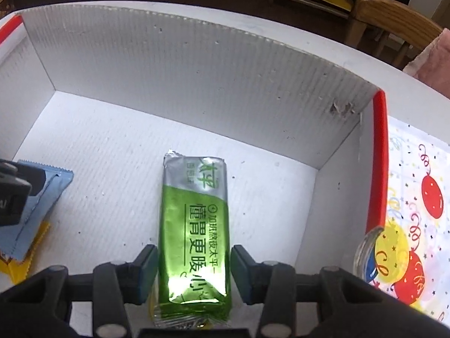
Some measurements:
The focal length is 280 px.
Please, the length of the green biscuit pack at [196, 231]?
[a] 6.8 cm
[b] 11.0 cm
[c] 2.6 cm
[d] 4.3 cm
b

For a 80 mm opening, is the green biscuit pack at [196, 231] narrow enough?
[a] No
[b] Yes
b

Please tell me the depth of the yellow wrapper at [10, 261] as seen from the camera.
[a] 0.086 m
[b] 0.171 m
b

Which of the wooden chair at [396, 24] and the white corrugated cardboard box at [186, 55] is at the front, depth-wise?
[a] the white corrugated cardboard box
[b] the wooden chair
a

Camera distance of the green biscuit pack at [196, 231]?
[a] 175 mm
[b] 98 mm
a

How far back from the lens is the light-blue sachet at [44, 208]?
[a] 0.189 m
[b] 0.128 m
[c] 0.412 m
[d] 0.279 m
a

